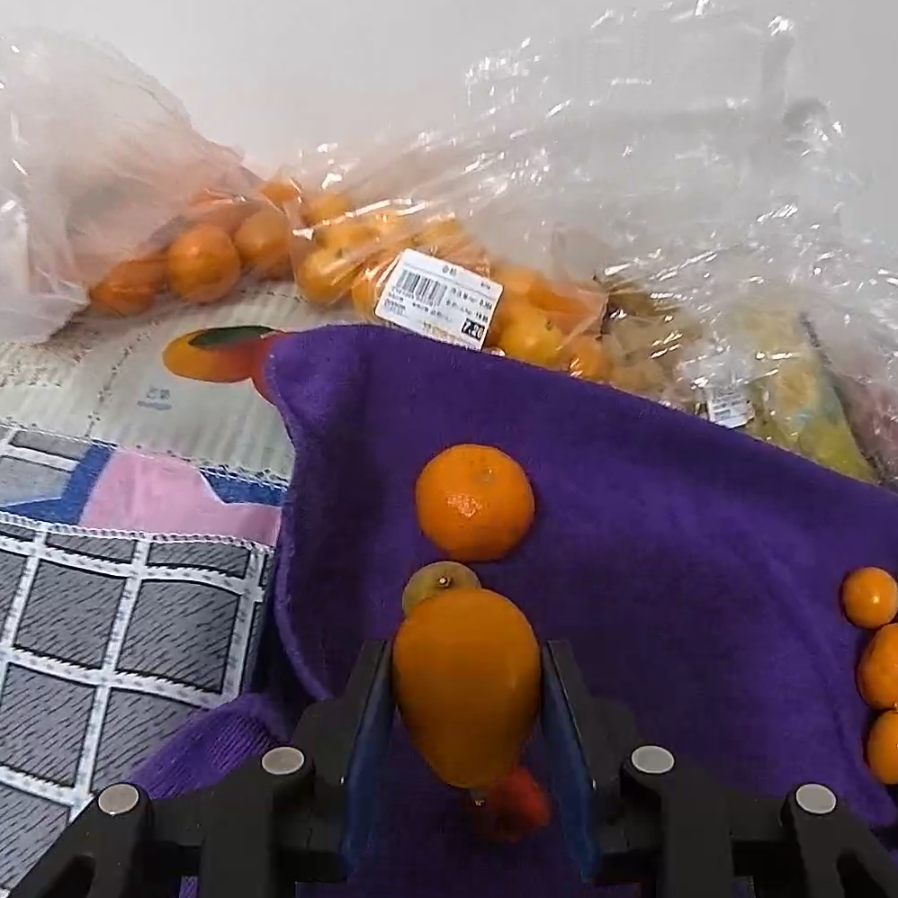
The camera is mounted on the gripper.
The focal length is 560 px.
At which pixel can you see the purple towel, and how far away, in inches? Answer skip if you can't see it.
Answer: (700, 539), 9.3 inches
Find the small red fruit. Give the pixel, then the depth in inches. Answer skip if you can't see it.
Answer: (520, 800), 5.3 inches
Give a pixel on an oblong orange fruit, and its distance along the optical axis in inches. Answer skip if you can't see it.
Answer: (466, 692), 4.0 inches
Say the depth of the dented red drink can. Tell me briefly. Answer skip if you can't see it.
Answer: skip
